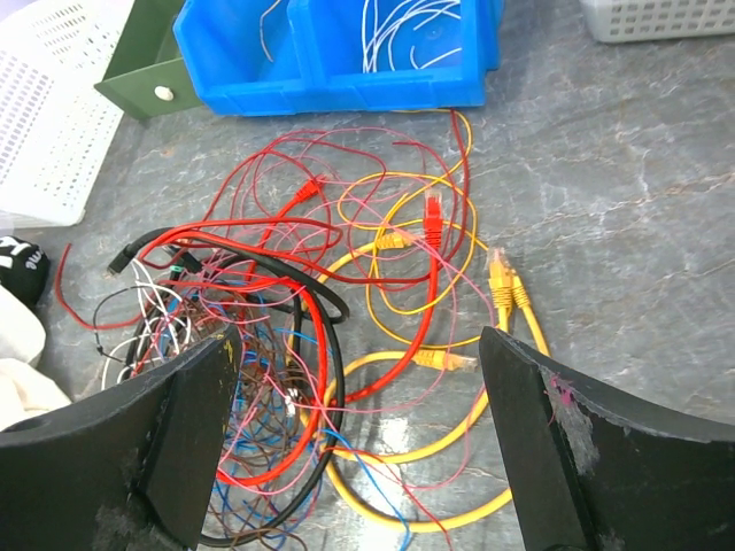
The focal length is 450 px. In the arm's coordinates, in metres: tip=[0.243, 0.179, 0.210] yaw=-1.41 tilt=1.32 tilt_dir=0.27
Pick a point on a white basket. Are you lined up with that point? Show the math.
White basket: pixel (613, 20)
Where the gripper would land if lowered straight down: (470, 412)
Error right in the image ≈ 0.148 m
Error up in the image ≈ 0.280 m
Image right, in the arm's axes = (cos(yaw), sin(yaw)) = (cos(-1.41), sin(-1.41)) = (0.160, -0.987)
Image up, in the arm's axes = (-sin(yaw), cos(yaw)) = (0.987, 0.160)
Move = error right × image right + error up × image up = 0.148 × (0.160, -0.987) + 0.280 × (0.987, 0.160) = (0.300, -0.101) m
Target = tip + move = (0.243, 0.179) + (0.300, -0.101) = (0.543, 0.078) m
Distance to move = √(0.300² + (-0.101)²) = 0.317 m
Lined up (within 0.02 m)? 0.317 ≥ 0.02, so no
